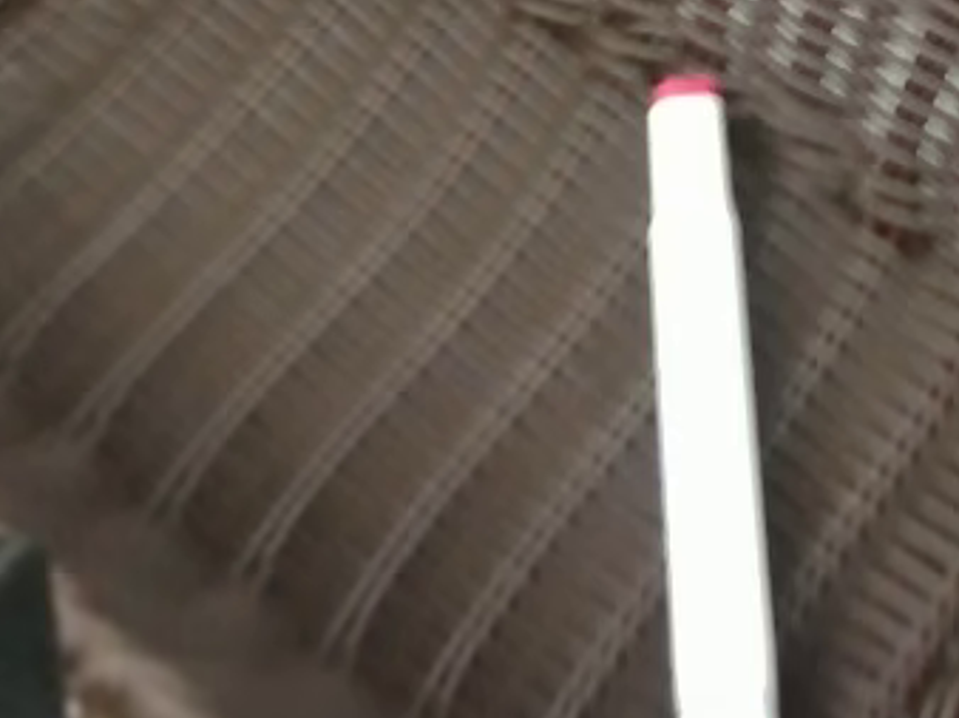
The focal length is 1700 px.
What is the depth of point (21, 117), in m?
0.332
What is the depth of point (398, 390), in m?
0.309
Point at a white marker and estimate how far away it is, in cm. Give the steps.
Location: (710, 452)
Edge pixels: (658, 463), (757, 458)
Size in the image = sqrt((757 - 658)**2 + (463 - 458)**2) = 99 px
True size ~ 1.7 cm
Depth = focal length * true size / size in the image = 1700 * 1.7 / 99 = 29.2 cm
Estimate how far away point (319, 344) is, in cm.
31.2
